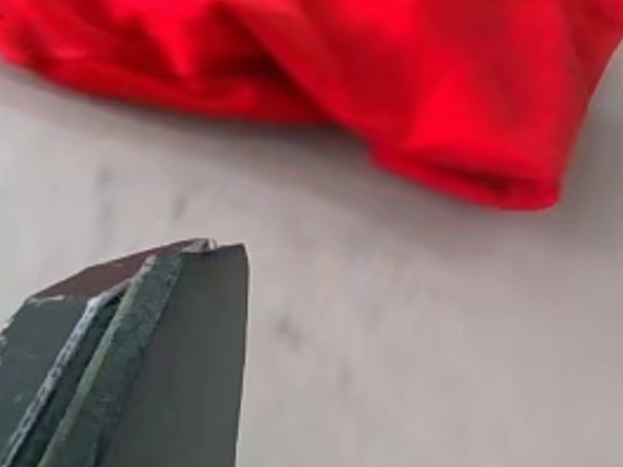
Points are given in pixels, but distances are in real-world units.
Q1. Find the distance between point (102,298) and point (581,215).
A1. Just about 19.4 centimeters.

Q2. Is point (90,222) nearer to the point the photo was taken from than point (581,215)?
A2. Yes

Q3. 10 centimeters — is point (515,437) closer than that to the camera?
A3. No

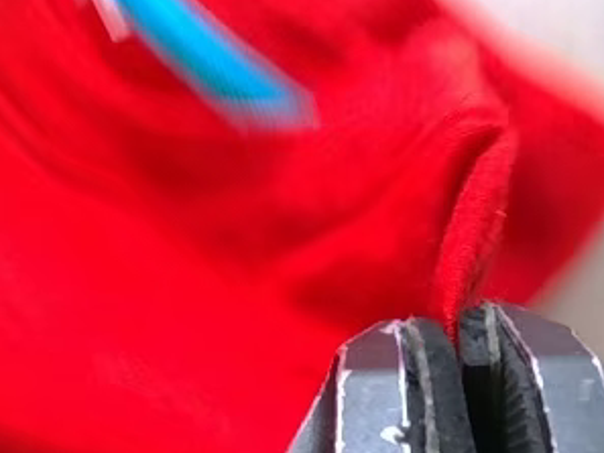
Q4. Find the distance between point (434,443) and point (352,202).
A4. Just about 6.2 centimeters.

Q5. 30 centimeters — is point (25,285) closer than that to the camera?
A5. Yes

